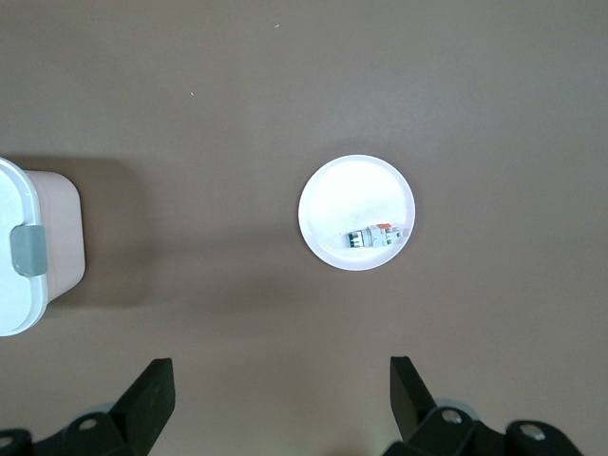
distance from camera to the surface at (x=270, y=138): 23.1 in
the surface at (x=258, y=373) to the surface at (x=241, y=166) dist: 14.2 in
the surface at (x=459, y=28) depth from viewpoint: 21.8 in
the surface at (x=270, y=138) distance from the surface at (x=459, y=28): 13.1 in
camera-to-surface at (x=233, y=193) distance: 23.6 in
